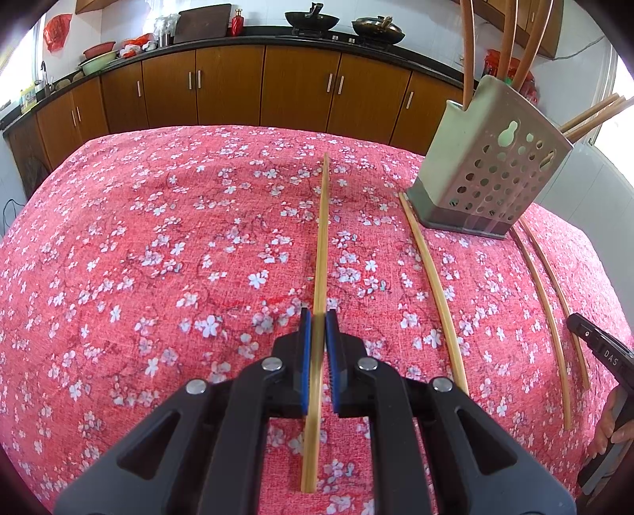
Weighing the point at [423, 168] against the grey perforated holder at [487, 174] for camera distance, the nearer is the grey perforated holder at [487, 174].
The estimated depth of the bamboo chopstick at [322, 237] from the camera is 163 mm.
The point at [182, 340] lies at roughly 106 mm from the camera.
The range from the camera to the point at [392, 361] is 118 mm.
The distance from the camera to the point at [160, 272] is 128 mm.
